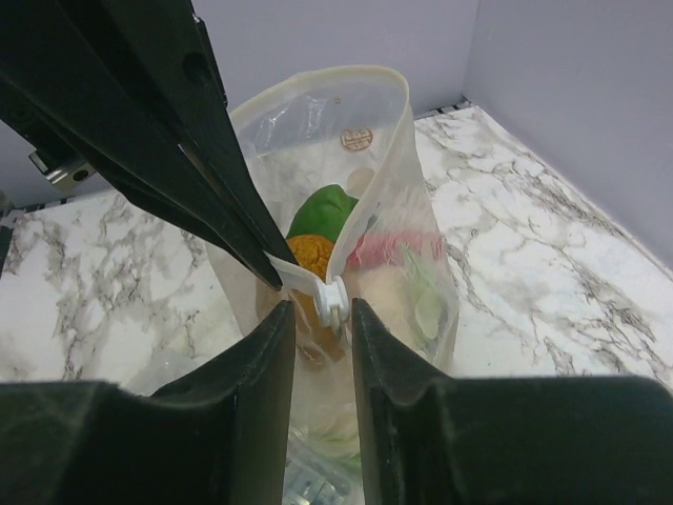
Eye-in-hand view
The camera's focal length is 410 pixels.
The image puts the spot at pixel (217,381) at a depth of 0.078 m.
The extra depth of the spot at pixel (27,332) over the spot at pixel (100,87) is 0.323 m.
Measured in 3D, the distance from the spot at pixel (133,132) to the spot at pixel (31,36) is 0.030 m.
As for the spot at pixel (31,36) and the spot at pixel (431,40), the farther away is the spot at pixel (431,40).
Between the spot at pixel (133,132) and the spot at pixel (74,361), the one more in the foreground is the spot at pixel (133,132).
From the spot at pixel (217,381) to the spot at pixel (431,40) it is 0.683 m.
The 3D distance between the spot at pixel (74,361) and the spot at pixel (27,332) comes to 0.073 m.
